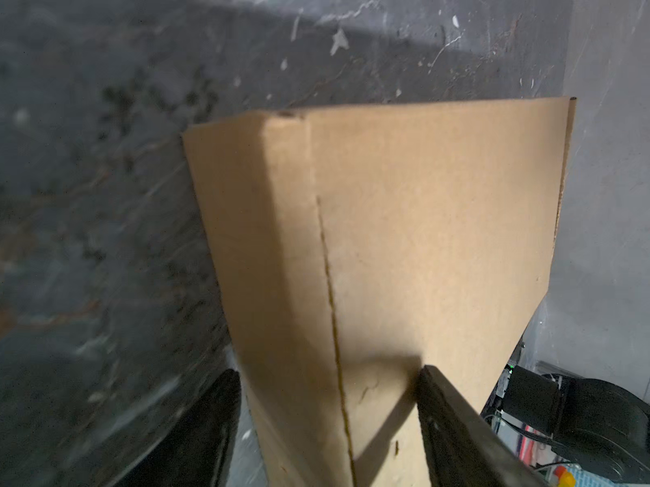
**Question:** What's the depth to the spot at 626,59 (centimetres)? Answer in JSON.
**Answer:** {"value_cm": 39.3}

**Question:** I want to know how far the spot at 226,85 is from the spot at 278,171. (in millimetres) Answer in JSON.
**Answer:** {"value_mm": 51}

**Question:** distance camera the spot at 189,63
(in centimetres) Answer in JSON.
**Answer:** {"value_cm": 7.7}

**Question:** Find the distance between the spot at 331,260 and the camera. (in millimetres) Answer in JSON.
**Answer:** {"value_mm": 61}

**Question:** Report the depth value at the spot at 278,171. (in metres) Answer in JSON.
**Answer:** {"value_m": 0.053}

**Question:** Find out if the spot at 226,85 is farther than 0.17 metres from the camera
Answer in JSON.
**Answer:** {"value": false}

